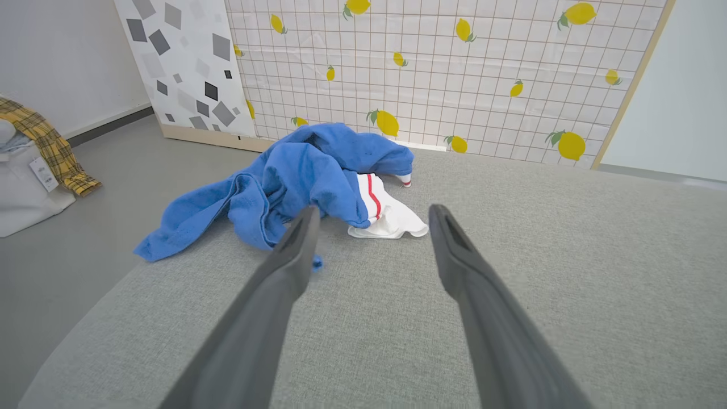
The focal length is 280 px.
1. So how far away from us is the point at (485, 34) in this picture, in centimeters? Tell me briefly.
Somewhere near 76.2 centimeters.
2. Estimate the distance between the camera and the point at (147, 103). Report lengths in centimeters. Tell me briefly.
Approximately 164.2 centimeters.
3. Which is closest to the camera between the point at (150, 124) and the point at (174, 118)? Tell me briefly.
The point at (174, 118) is closest.
4. Of the two, the point at (558, 20) and the point at (377, 146), which one is farther back? Tell me briefly.
Looks like the point at (558, 20).
